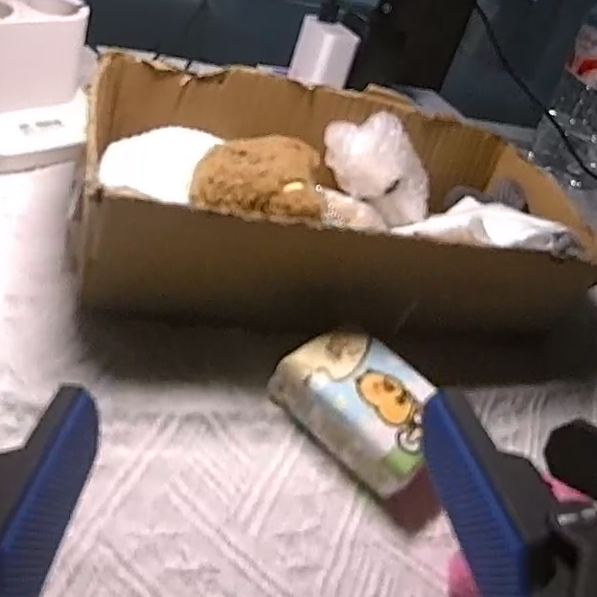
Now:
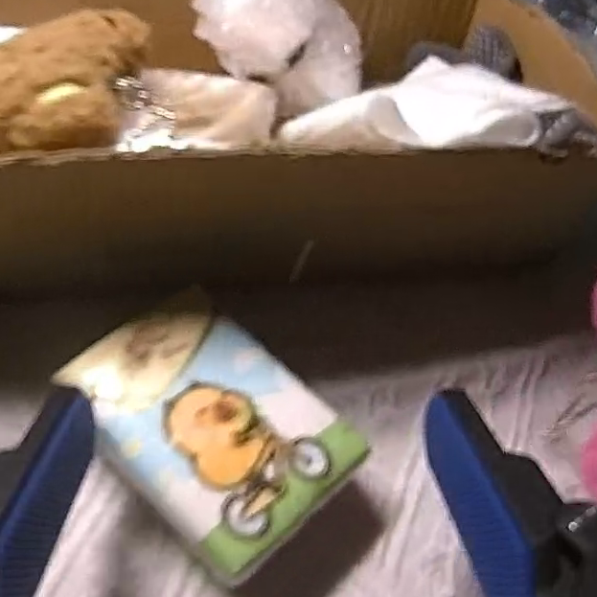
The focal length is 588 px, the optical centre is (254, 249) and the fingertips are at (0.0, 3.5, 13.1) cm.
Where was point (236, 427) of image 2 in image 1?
[395, 394]
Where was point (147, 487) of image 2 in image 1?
[347, 425]
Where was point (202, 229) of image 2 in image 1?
[363, 283]
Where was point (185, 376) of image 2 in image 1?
[363, 365]
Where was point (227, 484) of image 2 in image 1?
[397, 423]
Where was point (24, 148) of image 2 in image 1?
[278, 217]
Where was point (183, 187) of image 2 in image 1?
[356, 254]
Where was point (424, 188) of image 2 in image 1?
[487, 272]
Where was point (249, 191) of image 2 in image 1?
[390, 261]
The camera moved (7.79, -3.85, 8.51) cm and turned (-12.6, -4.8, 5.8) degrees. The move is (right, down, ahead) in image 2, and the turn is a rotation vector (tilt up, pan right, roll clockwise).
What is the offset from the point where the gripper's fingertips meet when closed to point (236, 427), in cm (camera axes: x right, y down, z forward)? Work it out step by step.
Same point in image 1: (395, 394)
Lens distortion: small
Corrected for the turn = (395, 394) rotated by (12.6, 4.8, -5.8) degrees = (451, 247)
Shift in x = 451 − 236 = 215 px
Pixels from centre = 451 − 254 = 197 px
Depth = (focal length × move right − pixels from centre × move ahead) / shift = (588 × 7.79 − 197 × 8.51) / 215 = (4580.52 − 1676.47) / 215 = 2904.05 / 215 = 13.5 cm
Right of the camera = (x − centre x) × depth / focal length = (236 − 254) × 13.5 / 588 = -0.4 cm
Down from the camera = (y − centre y) × depth / focal length = (427 − 249) × 13.5 / 588 = 4.1 cm
From the fingertips = (right, down, depth) − fingertips = (-0.4, 4.1, 13.5) − (0.0, 3.5, 13.1) = (-0.4, 0.6, 0.4) cm
Between the fingers? yes
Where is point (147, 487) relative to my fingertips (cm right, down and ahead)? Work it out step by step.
Same point in image 1: (347, 425)
Lens distortion: noticeable, but triangulation still works here
Corrected for the turn = (347, 425) rotated by (12.6, 4.8, -5.8) degrees = (404, 280)
Shift in x = 404 − 147 = 257 px
Pixels from centre = 404 − 254 = 150 px
Depth = (focal length × move right − pixels from centre × move ahead) / shift = (588 × 7.79 − 150 × 8.51) / 257 = (4580.52 − 1276.5) / 257 = 3304.02 / 257 = 12.9 cm
Right of the camera ≈ -2.5 cm
Down from the camera ≈ 5.6 cm
From the fingertips = (right, down, depth) − fingertips = (-2.5, 5.6, 12.9) − (0.0, 3.5, 13.1) = (-2.5, 2.1, -0.2) cm
Between the fingers? no
